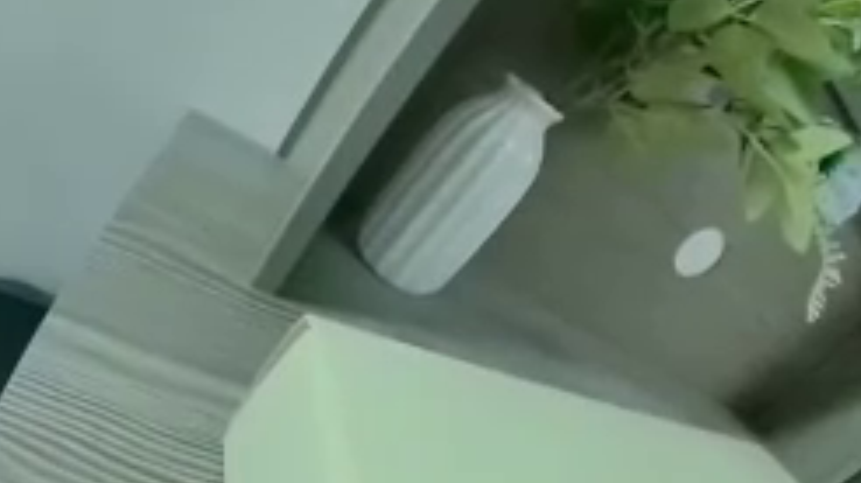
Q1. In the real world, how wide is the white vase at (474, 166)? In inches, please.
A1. 2.4

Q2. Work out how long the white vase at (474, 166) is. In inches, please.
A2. 5.0

